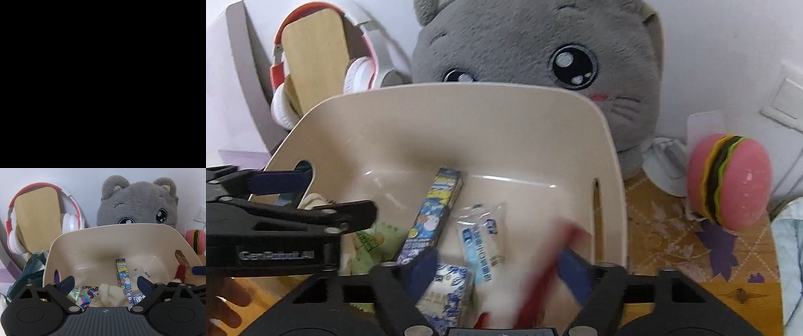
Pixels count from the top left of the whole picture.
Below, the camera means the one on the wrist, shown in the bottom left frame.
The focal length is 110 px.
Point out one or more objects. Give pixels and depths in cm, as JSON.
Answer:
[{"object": "cartoon-printed long box", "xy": [122, 272], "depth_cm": 27.0}, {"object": "beige bin", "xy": [92, 244], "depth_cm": 25.7}, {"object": "rainbow pony packet", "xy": [86, 294], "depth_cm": 18.4}]

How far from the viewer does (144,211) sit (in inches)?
9.57

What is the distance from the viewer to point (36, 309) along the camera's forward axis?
0.173ft

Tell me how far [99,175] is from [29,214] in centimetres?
21.1

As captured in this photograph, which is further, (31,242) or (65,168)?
(31,242)

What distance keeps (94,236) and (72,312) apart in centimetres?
19.9

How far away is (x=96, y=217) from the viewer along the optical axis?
31.5 centimetres

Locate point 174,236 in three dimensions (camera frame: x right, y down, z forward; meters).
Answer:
(0.192, -0.043, 0.241)

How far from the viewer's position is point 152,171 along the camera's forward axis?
0.715 feet

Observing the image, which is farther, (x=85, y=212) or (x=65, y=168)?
(x=85, y=212)

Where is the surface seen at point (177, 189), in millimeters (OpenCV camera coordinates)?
(255, -218, 257)

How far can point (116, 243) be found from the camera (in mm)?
270

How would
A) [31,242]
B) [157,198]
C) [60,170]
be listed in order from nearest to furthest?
[60,170] → [157,198] → [31,242]

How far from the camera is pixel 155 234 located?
0.869 ft

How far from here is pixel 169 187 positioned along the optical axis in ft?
0.749

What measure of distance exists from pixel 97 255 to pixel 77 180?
20.8 cm

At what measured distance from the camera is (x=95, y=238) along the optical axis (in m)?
0.247

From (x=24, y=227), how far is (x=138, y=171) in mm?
356
